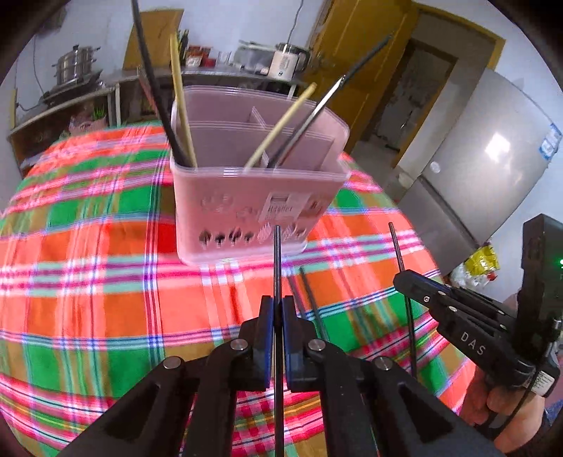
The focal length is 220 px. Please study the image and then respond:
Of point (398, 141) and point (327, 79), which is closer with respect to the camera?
point (327, 79)

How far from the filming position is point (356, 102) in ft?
4.636

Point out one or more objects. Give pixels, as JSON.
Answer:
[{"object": "tablecloth", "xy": [88, 281]}]

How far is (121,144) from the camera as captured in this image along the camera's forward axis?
0.941ft

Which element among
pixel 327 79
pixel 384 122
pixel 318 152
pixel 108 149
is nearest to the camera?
pixel 318 152

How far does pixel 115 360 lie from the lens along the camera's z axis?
0.121m

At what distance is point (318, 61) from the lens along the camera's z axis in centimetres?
99.3

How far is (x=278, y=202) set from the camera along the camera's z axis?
171 mm

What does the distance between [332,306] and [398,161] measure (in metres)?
3.085

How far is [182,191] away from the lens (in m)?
0.133

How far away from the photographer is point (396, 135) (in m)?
3.142

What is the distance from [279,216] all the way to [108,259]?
0.177 metres

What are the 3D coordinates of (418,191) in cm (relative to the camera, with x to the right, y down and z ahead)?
(71.4, -28.1, 91.4)

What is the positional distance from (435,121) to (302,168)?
2909 millimetres

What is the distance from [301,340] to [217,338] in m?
0.109

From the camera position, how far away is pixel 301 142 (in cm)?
17.8

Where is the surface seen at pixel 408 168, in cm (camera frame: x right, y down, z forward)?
(175.2, -104.1, 240.6)

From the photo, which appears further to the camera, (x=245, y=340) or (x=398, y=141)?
(x=398, y=141)
